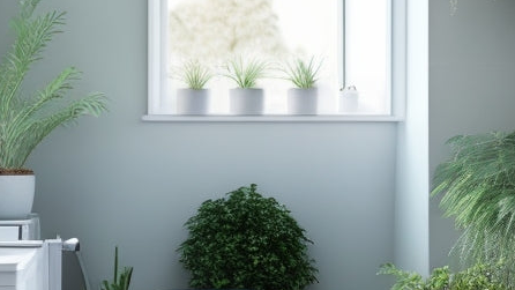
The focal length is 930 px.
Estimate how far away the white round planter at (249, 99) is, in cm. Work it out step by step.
Edge pixels: (229, 101), (264, 101)
Actual size ≈ 12.8 cm
Size in pixels = 264 - 229 = 35 px
Depth = focal length · actual size / size in pixels = 930 · 12.8 / 35 = 340.1 cm
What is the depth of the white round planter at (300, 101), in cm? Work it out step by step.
Edge pixels: (287, 100), (318, 100)
Actual size ≈ 11.5 cm
Size in pixels = 318 - 287 = 31 px
Depth = focal length · actual size / size in pixels = 930 · 11.5 / 31 = 345.0 cm
